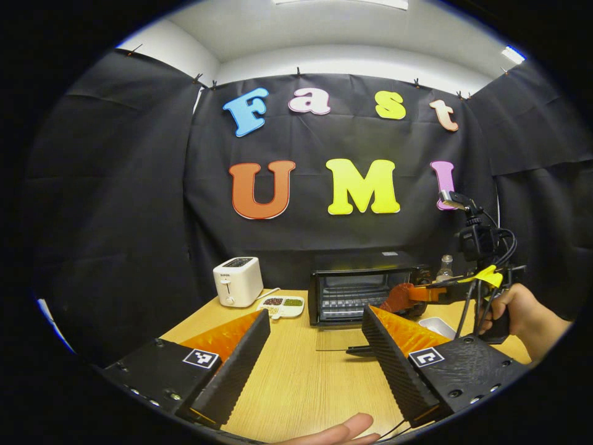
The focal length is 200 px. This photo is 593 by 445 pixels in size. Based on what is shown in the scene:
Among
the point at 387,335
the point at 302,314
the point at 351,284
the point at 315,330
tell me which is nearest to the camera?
the point at 387,335

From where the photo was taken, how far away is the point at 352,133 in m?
0.86

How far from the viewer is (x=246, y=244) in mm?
895

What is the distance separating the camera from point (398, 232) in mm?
823

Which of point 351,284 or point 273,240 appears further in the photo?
point 273,240

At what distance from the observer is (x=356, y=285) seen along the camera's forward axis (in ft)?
2.21

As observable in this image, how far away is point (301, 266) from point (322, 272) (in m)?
0.41

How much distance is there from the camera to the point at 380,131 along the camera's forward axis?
0.84 metres

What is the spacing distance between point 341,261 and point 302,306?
235mm

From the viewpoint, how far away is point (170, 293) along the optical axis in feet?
2.30

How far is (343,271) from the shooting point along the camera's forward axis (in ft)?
1.53

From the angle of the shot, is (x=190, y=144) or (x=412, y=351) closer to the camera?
(x=412, y=351)

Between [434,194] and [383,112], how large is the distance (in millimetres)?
569

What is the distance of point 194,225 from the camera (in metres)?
0.90

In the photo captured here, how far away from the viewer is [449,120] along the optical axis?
0.74m

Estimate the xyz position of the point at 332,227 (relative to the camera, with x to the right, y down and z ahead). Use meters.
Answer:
(0.157, 0.023, 0.862)

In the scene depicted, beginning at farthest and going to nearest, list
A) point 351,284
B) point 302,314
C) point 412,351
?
point 351,284 > point 302,314 > point 412,351

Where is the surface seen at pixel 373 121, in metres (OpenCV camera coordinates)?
(0.381, -0.599, 0.841)

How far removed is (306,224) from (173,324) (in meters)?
0.84

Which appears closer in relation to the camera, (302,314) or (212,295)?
(302,314)

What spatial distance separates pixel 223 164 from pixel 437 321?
3.626 ft

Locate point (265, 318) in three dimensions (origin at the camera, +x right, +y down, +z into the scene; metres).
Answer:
(-0.026, 0.082, 0.133)

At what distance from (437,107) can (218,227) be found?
4.710ft
